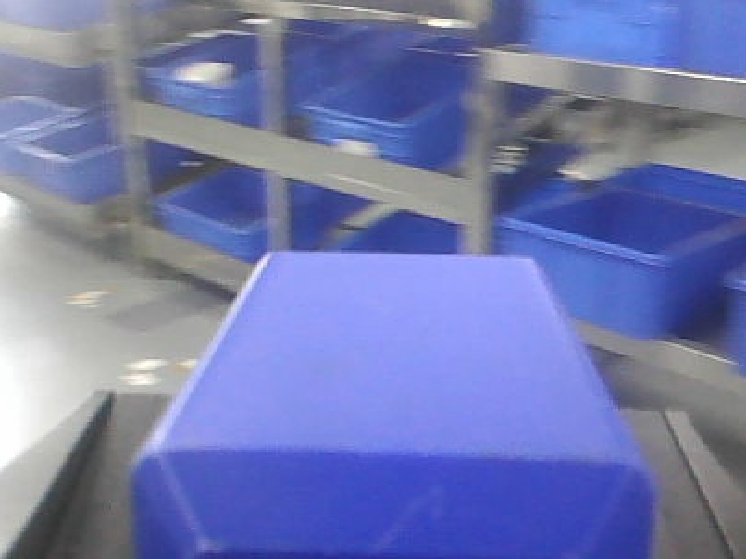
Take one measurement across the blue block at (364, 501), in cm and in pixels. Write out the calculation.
True size ≈ 4.4 cm
Endpoints: (133, 500), (652, 504)
Size in pixels = √((652 − 133)² + (504 − 500)²) = 519 px
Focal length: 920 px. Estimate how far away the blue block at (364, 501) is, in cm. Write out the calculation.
Distance = focal length × true size / size in pixels = 920 × 4.4 / 519 = 7.8 cm
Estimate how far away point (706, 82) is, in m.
1.56
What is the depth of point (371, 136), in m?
2.09
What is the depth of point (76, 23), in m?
2.63
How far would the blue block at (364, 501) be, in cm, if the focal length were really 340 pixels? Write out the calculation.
Distance = focal length × true size / size in pixels = 340 × 4.4 / 519 = 2.9 cm
